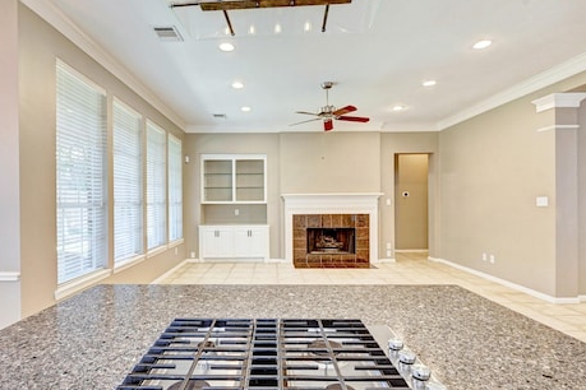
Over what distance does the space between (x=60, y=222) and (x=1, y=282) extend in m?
0.68

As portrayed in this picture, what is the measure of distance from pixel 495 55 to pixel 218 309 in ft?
13.1

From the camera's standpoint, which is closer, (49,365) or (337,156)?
(49,365)

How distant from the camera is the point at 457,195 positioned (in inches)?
253

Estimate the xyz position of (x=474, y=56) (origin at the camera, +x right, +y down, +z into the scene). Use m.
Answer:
(1.88, -1.45, 3.82)

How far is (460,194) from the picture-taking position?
6.36 meters

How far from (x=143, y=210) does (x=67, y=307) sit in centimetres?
362

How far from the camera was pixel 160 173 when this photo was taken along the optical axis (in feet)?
17.7

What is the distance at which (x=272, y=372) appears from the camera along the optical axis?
0.71 m

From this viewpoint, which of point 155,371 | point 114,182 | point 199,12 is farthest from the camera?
point 114,182

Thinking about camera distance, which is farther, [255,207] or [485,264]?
[255,207]

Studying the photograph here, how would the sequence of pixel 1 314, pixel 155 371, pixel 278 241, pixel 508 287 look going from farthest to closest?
pixel 278 241 → pixel 508 287 → pixel 1 314 → pixel 155 371

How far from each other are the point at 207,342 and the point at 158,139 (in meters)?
5.05

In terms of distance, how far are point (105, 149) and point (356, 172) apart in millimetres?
4746

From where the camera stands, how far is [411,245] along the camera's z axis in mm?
8715

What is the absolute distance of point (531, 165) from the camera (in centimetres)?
469

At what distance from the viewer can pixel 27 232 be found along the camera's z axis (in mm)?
2317

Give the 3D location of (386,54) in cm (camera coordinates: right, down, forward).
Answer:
(93, -144, 366)

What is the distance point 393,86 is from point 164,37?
2.96 meters

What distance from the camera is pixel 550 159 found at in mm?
4401

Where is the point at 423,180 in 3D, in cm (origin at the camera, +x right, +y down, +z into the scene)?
(317, -35, 882)

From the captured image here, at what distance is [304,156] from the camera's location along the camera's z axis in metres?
6.93
